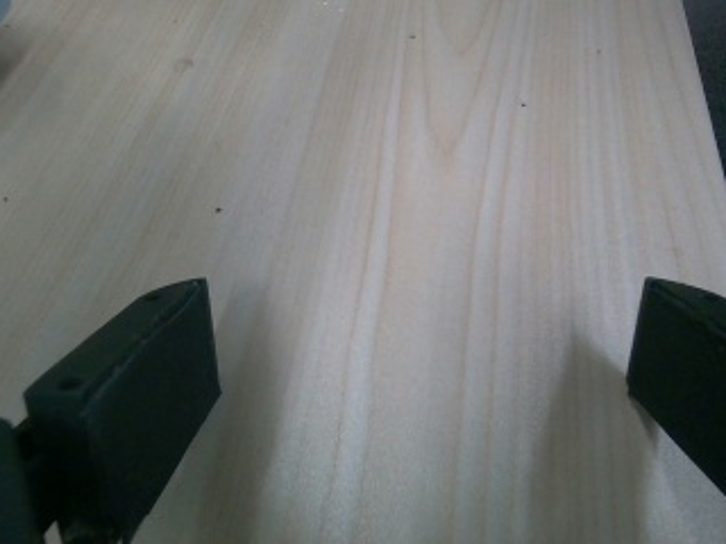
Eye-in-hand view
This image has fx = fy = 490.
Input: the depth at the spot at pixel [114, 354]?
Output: It's about 2.5 in away.
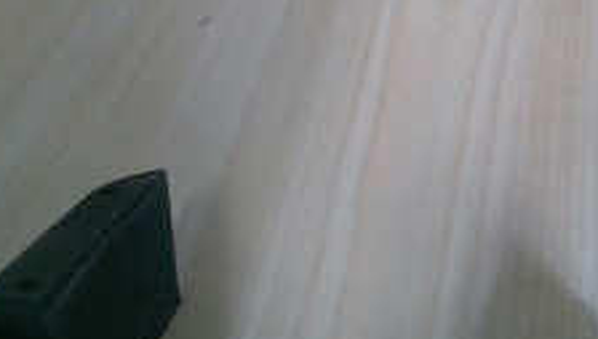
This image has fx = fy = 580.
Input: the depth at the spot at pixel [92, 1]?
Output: It's about 5.4 in away.
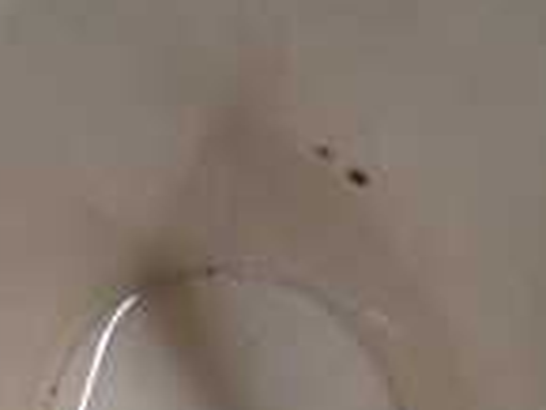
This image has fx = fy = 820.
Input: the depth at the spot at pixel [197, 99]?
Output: It's about 5.7 in away.
